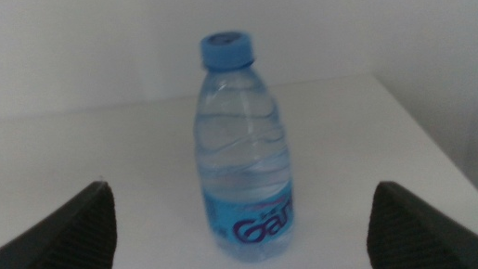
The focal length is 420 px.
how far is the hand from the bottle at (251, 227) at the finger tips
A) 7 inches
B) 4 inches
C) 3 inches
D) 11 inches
A)
